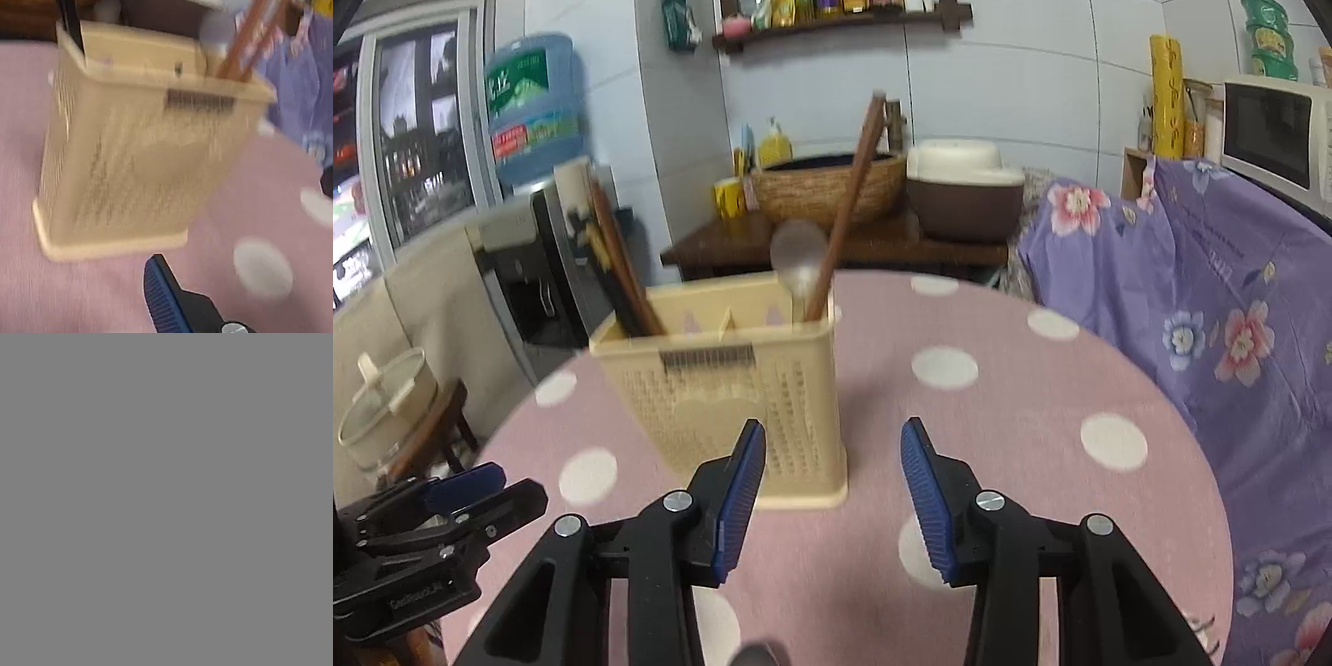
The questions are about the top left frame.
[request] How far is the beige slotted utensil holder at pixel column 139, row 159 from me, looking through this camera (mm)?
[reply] 219 mm
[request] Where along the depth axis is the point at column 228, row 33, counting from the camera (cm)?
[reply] 84.9 cm
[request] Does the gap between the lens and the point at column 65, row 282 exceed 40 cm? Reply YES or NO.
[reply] NO
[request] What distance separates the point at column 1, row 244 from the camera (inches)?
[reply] 9.6 in
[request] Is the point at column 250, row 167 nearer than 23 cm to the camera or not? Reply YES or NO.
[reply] NO
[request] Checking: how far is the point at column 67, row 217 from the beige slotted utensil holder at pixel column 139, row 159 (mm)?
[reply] 64 mm
